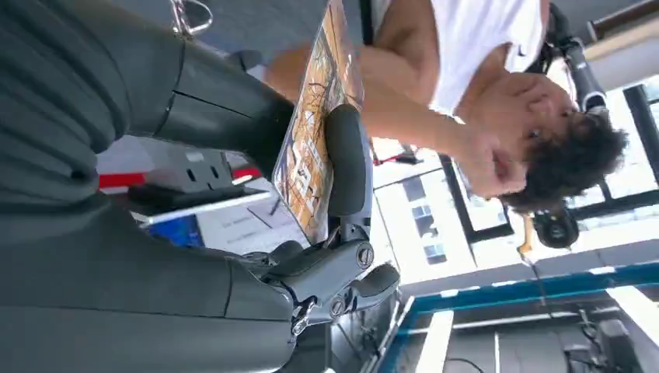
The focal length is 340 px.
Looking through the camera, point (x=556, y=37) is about 61.9 inches away.
